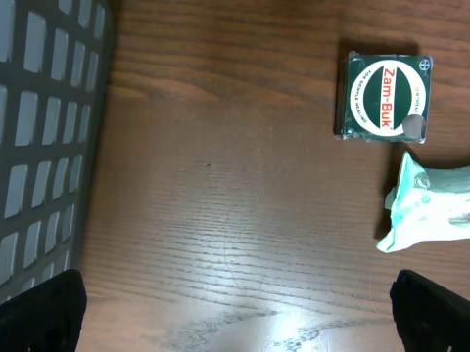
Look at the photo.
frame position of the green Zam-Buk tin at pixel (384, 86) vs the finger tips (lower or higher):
higher
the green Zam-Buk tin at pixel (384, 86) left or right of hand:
right
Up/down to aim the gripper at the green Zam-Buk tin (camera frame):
up
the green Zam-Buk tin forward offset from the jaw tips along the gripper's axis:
17 cm
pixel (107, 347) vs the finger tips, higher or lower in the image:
lower
